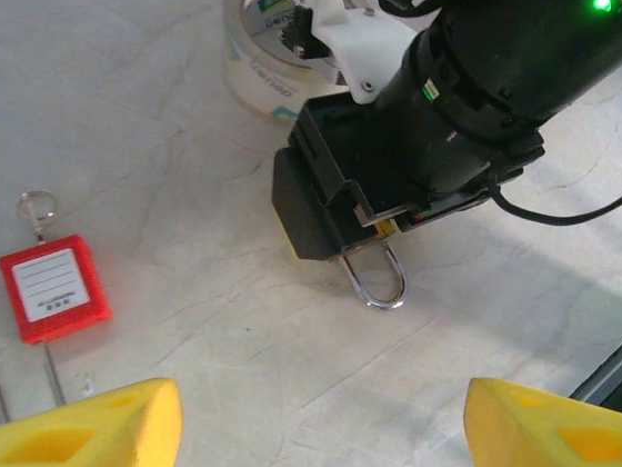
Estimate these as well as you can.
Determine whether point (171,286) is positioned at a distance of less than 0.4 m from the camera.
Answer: Yes
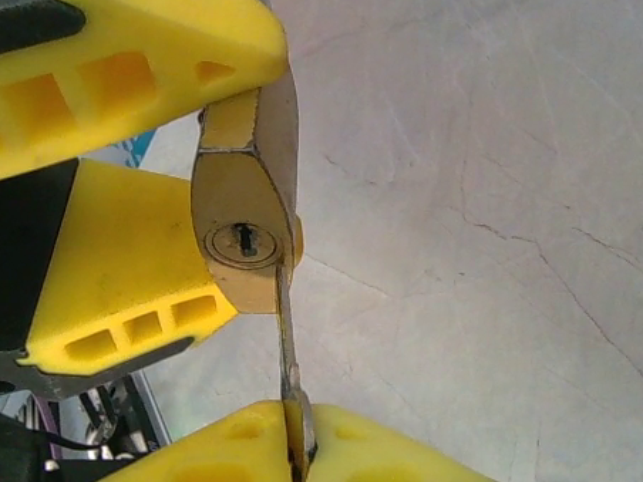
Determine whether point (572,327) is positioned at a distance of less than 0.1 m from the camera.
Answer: No
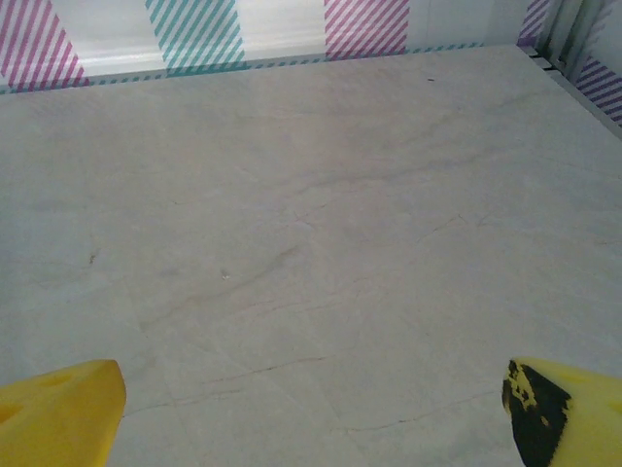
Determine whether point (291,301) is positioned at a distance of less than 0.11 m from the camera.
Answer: No
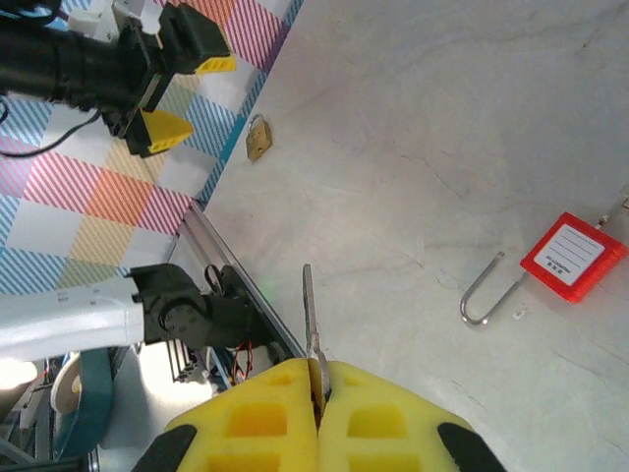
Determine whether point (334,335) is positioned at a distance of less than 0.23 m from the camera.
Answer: No
